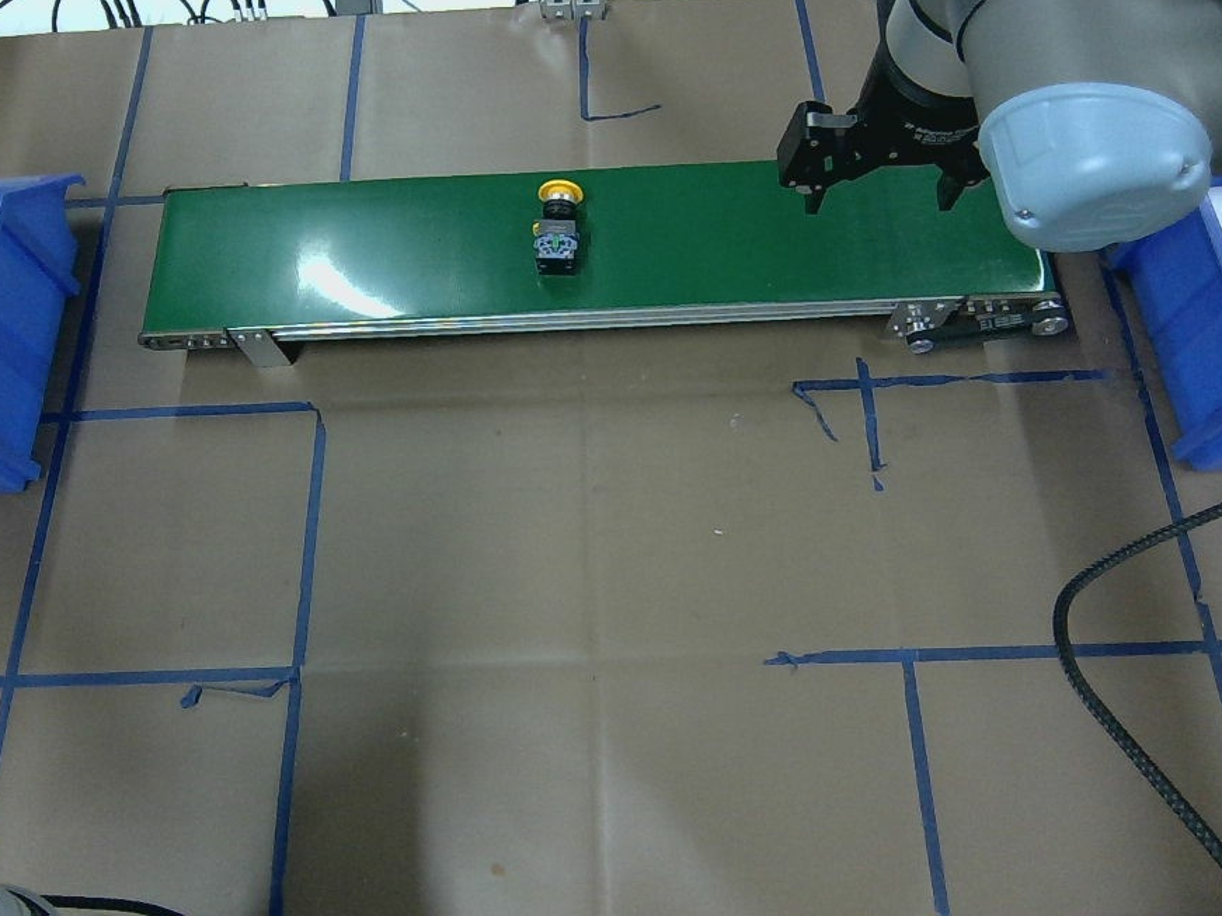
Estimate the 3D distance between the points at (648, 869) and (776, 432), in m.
0.37
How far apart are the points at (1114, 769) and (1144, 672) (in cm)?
7.9
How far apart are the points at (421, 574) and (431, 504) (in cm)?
6.1
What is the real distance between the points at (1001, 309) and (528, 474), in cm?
43.0
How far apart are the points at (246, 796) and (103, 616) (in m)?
0.20
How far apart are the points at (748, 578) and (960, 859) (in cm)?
25.1
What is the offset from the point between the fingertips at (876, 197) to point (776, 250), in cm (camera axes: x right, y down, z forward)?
-3.4, 0.9, 17.2
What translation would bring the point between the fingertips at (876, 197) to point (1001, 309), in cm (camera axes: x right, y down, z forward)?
15.3, 6.4, 14.8
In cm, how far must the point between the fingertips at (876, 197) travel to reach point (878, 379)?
23.2
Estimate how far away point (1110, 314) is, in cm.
89.0
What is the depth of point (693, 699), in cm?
77.3
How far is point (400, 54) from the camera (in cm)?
107.0
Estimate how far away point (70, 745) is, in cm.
78.2
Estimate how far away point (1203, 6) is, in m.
0.37
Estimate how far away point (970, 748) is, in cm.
74.5
